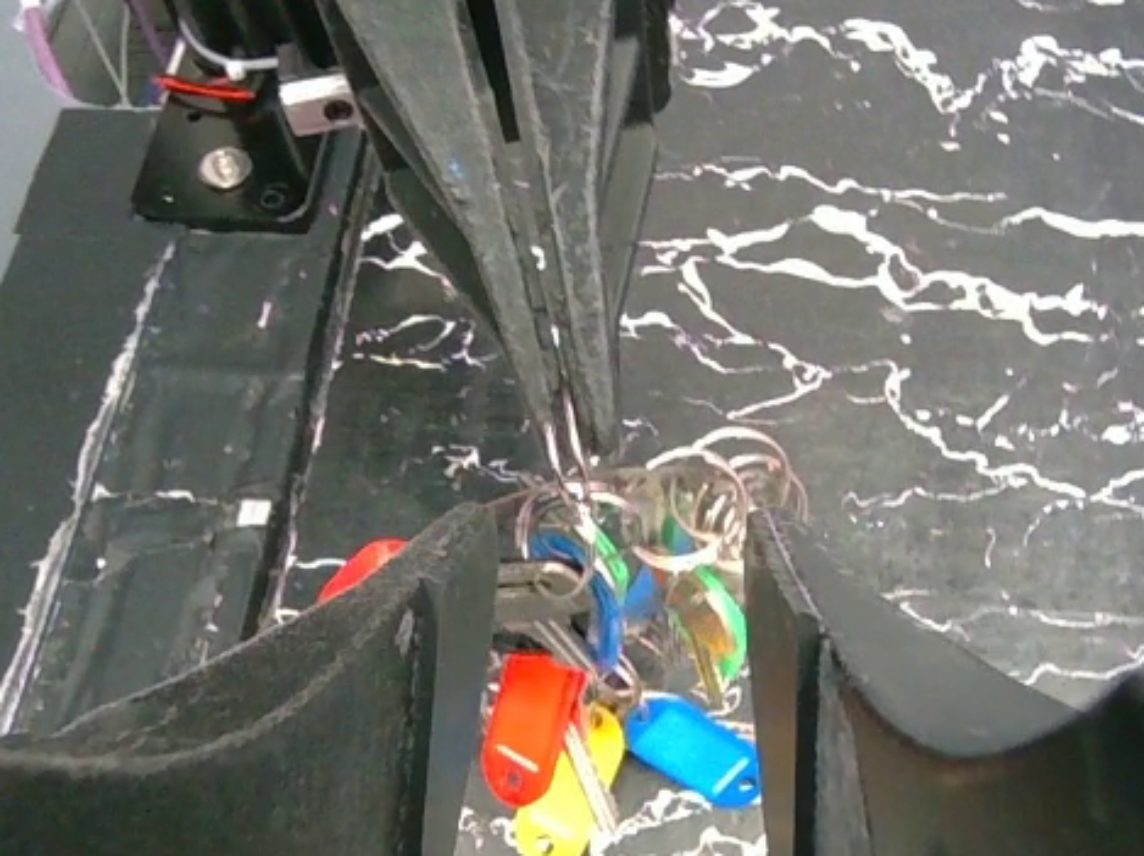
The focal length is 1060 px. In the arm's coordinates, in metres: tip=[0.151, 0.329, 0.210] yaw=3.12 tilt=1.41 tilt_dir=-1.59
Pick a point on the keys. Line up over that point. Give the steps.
Keys: pixel (532, 713)
Going straight down, the gripper lands at: (616, 781)
Gap right in the picture ≈ -0.021 m
Gap up in the picture ≈ 0.009 m
Picture right, in the arm's axes = (cos(yaw), sin(yaw)) = (cos(3.12), sin(3.12)) = (-1.000, 0.022)
Picture up, in the arm's axes = (-sin(yaw), cos(yaw)) = (-0.022, -1.000)
Move = gap right × picture right + gap up × picture up = -0.021 × (-1.000, 0.022) + 0.009 × (-0.022, -1.000) = (0.021, -0.009) m
Goal = tip + move = (0.151, 0.329) + (0.021, -0.009) = (0.172, 0.320) m
Distance to move = √(0.021² + (-0.009)²) = 0.023 m
Lined up already (within 0.02 m)? 0.023 ≥ 0.02, so no
